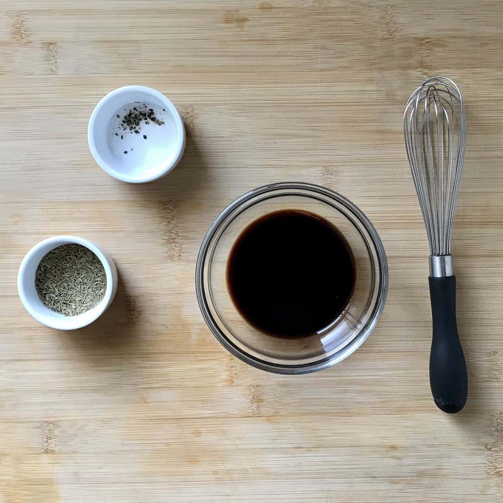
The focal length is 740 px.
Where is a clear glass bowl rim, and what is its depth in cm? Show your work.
Location: (364, 328)
Endpoints: (195, 281), (387, 277)
Size in the image = √((387 − 195)² + (281 − 277)²) = 192 px
Real size ≈ 12.8 cm
Depth = focal length × real size ÷ size in the image = 740 × 12.8 ÷ 192 = 49.3 cm
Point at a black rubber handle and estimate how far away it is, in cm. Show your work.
Location: (446, 348)
Endpoints: (441, 278), (451, 413)
Size in the image = √((451 − 441)² + (413 − 278)²) = 135 px
Real size ≈ 9.2 cm
Depth = focal length × real size ÷ size in the image = 740 × 9.2 ÷ 135 = 50.4 cm
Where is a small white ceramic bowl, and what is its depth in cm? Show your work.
Location: (35, 298)
Endpoints: (17, 283), (116, 286)
Size in the image = √((116 − 17)² + (286 − 283)²) = 99 px
Real size ≈ 6.9 cm
Depth = focal length × real size ÷ size in the image = 740 × 6.9 ÷ 99 = 51.6 cm
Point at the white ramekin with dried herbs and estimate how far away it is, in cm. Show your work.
Location: (67, 281)
Endpoints: (17, 286), (116, 276)
Size in the image = √((116 − 17)² + (286 − 276)²) = 100 px
Real size ≈ 7.0 cm
Depth = focal length × real size ÷ size in the image = 740 × 7.0 ÷ 100 = 51.8 cm
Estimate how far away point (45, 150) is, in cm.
52.6
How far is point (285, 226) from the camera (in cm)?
50.0
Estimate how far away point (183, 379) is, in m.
0.528
